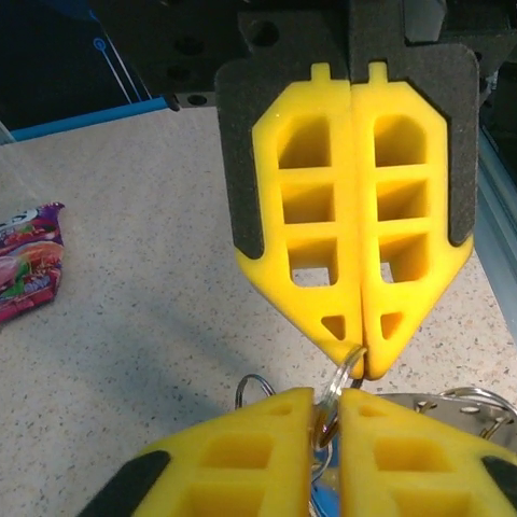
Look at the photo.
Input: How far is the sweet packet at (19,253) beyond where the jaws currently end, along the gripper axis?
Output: 28.6 cm.
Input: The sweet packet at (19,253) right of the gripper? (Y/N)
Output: N.
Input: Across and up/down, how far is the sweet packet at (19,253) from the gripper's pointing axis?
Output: Left by 29.6 cm / down by 10.6 cm.
